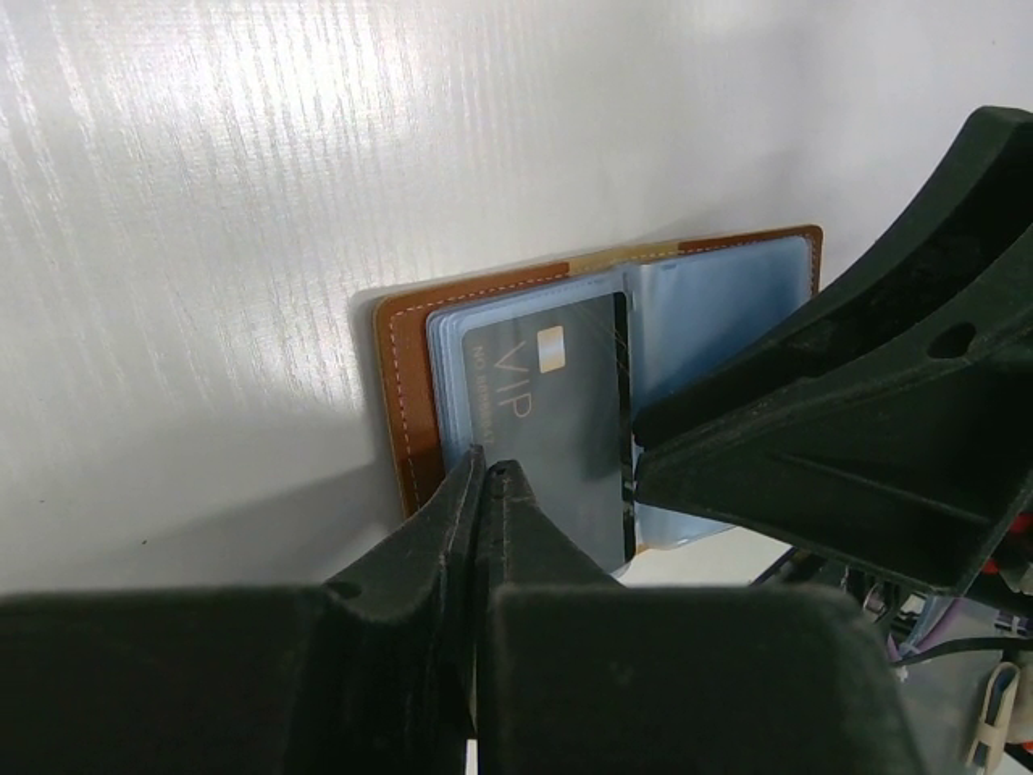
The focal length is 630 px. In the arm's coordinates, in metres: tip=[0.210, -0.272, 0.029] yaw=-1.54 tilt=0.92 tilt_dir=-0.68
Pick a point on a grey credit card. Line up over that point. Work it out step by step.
Grey credit card: at (546, 372)
Where the gripper would land: (455, 458)
Gap right in the image ≈ 0.020 m
Gap up in the image ≈ 0.022 m
Image right, in the arm's axes = (cos(yaw), sin(yaw)) = (cos(-1.54), sin(-1.54)) = (0.031, -1.000)
Image up, in the arm's axes = (-sin(yaw), cos(yaw)) = (1.000, 0.031)
Move = gap right × image right + gap up × image up = 0.020 × (0.031, -1.000) + 0.022 × (1.000, 0.031) = (0.023, -0.019) m
New position = tip + move = (0.210, -0.272) + (0.023, -0.019) = (0.233, -0.291) m
Distance to move = √(0.023² + (-0.019)²) = 0.030 m
Lined up already (within 0.02 m)? 0.030 ≥ 0.02, so no
